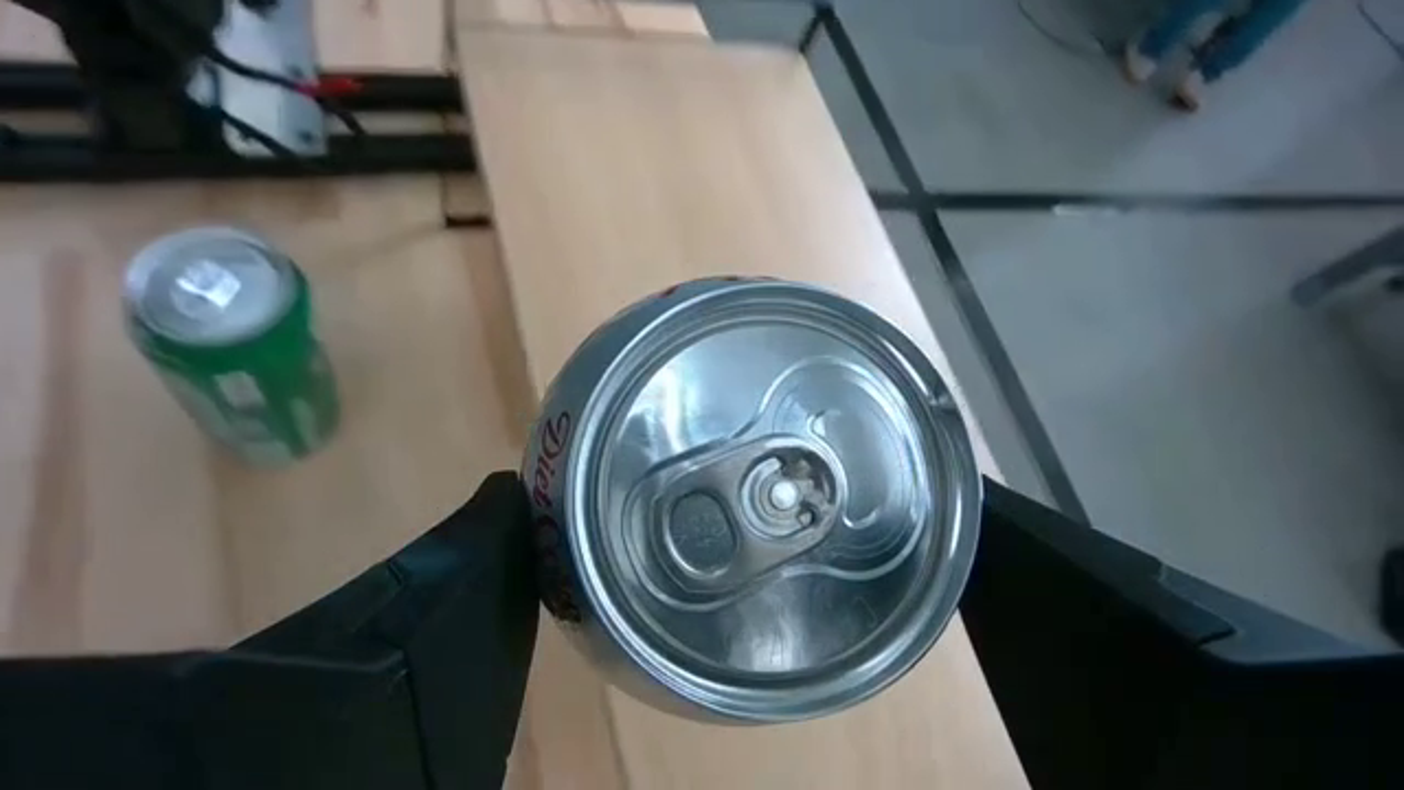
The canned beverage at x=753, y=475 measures 58 millimeters across.
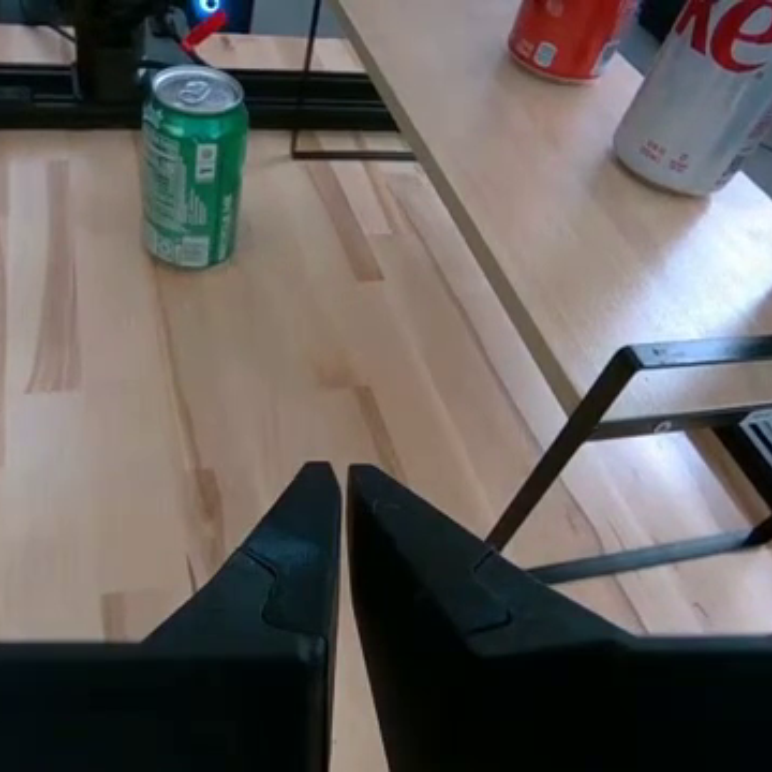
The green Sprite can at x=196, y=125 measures 63 millimeters across.
